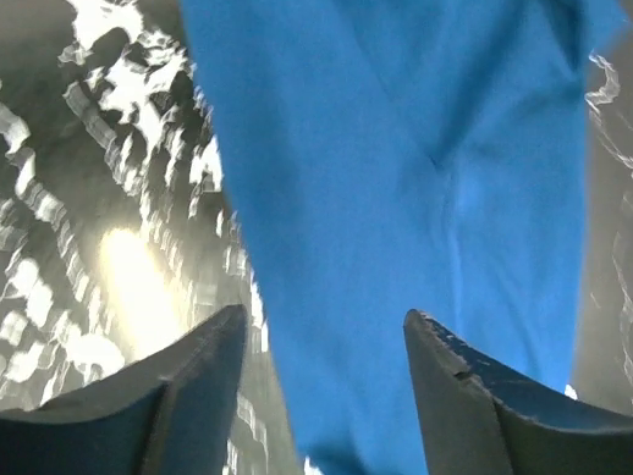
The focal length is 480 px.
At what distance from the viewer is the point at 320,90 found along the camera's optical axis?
245 mm

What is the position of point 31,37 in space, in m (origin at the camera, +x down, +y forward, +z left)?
(-0.092, 0.225, 0.131)

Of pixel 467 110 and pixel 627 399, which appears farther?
pixel 627 399

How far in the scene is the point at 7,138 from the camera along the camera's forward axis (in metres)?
0.232

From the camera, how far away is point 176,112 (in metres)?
0.241

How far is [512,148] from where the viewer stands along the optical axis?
26.7 centimetres

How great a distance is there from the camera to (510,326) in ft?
0.954

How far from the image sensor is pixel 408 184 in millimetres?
262

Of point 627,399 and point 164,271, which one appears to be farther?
point 627,399

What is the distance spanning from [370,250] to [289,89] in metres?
0.096

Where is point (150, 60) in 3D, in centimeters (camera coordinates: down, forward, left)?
(-8.5, 23.4, 8.0)

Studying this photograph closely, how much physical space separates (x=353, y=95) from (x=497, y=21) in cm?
8.8

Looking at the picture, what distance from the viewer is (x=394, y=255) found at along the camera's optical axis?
26.9 cm

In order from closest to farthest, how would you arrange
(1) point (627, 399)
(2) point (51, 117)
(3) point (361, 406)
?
(2) point (51, 117), (3) point (361, 406), (1) point (627, 399)

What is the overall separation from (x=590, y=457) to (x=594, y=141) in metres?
0.282

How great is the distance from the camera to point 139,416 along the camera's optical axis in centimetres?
6.7

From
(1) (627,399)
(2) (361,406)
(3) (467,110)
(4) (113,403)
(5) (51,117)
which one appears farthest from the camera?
(1) (627,399)

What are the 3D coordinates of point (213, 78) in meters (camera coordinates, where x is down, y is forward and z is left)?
(-0.077, 0.236, 0.050)

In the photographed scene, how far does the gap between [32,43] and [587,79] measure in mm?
290

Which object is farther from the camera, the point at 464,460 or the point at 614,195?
the point at 614,195

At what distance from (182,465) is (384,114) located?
0.208 metres

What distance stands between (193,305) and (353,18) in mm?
171

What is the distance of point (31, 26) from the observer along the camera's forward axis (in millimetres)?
224
